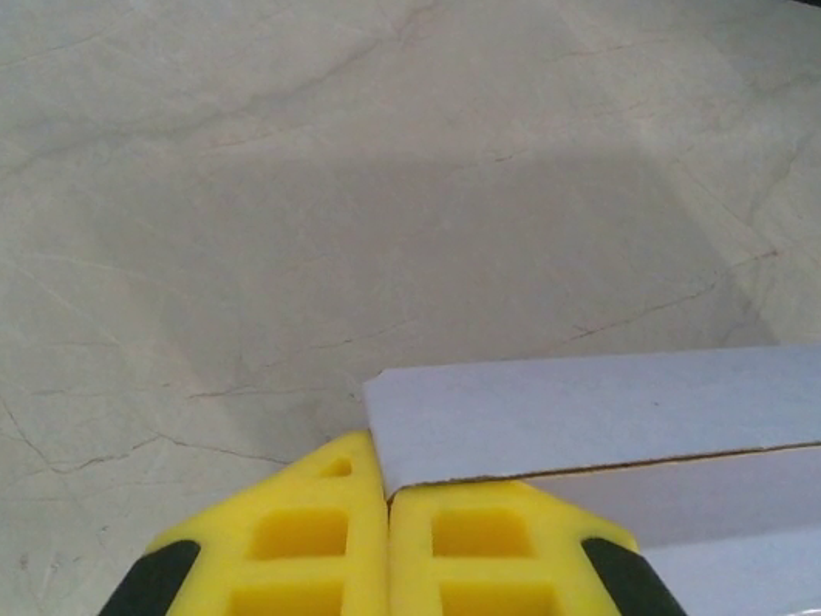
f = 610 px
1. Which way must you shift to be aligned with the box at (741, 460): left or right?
right
